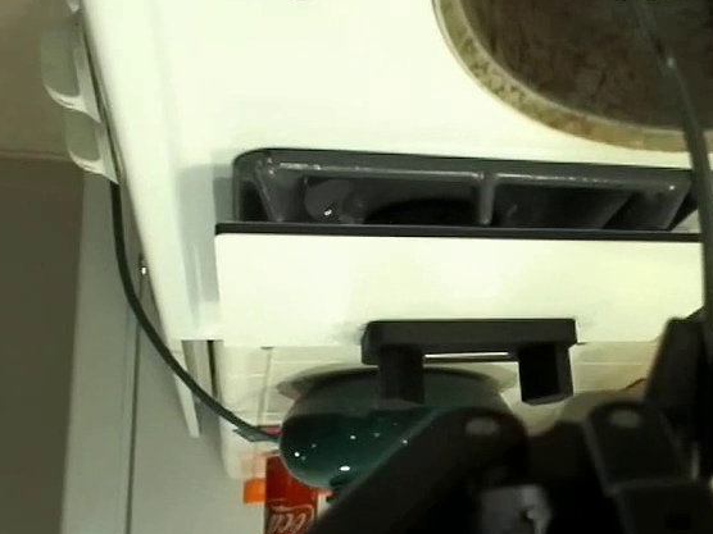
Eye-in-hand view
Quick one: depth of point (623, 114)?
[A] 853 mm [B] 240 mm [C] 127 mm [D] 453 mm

[B]

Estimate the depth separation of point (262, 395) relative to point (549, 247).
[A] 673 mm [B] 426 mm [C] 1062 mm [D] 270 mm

[B]

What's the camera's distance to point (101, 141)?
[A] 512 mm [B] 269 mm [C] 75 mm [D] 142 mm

[A]

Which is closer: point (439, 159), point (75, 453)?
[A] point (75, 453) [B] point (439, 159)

[B]

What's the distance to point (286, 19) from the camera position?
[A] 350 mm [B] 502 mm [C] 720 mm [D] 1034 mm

[A]

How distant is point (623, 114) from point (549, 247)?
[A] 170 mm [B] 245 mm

[B]

